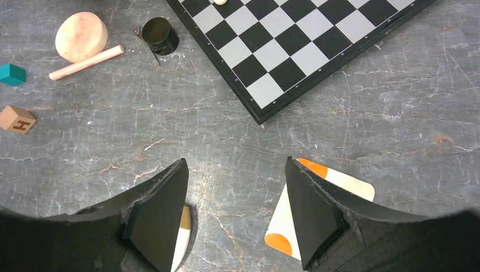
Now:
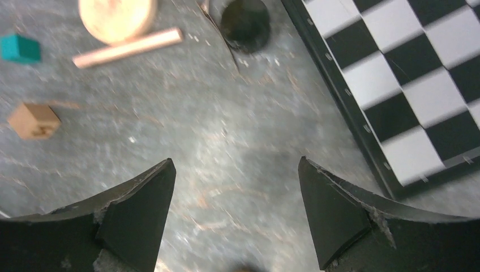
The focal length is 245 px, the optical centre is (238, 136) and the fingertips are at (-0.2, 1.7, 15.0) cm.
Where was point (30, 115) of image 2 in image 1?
[13, 112]
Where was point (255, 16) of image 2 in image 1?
[165, 31]
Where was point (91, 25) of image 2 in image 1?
[63, 51]
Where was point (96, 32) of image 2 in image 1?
[66, 54]
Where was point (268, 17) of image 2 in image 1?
[175, 31]
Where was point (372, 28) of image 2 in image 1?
[231, 24]
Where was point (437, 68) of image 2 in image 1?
[270, 40]
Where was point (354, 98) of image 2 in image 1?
[226, 64]
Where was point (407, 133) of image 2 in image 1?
[260, 78]
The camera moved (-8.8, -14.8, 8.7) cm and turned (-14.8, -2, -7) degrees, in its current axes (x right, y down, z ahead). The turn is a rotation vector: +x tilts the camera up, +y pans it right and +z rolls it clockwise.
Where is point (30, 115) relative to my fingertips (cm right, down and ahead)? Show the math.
In image 1: (13, 112)
Lens distortion: small
Corrected for the turn = (13, 112) rotated by (14.8, 2, 7) degrees = (21, 18)
Shift in y = 18 - 115 = -97 px
Pixels from centre = 18 - 136 = -118 px
Depth = (focal length × move down - pixels from centre × move ahead) / shift = (245 × (-14.8) - (-118) × 8.7) / (-97) = (-3626 - (-1026.6)) / (-97) = -2599.4 / (-97) = 26.8 cm
Right of the camera ≈ -23.0 cm
Down from the camera ≈ -2.3 cm
From the fingertips = (right, down, depth) - fingertips = (-23.0, -2.3, 26.8) - (-0.2, 1.7, 15.0) = (-22.8, -4.0, 11.8) cm
Is that point where the fingertips would close? no
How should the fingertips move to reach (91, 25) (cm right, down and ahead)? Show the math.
In image 1: (63, 51)
Lens distortion: small
Corrected for the turn = (63, 51) rotated by (14.8, 2, 7) degrees = (68, -50)
Shift in y = -50 - 25 = -75 px
Pixels from centre = -50 - 136 = -186 px
Depth = (focal length × move down - pixels from centre × move ahead) / shift = (245 × (-14.8) - (-186) × 8.7) / (-75) = (-3626 - (-1618.2)) / (-75) = -2007.8 / (-75) = 26.8 cm
Right of the camera ≈ -16.2 cm
Down from the camera ≈ -12.3 cm
From the fingertips = (right, down, depth) - fingertips = (-16.2, -12.3, 26.8) - (-0.2, 1.7, 15.0) = (-16.0, -14.0, 11.8) cm
Is that point where the fingertips would close? no
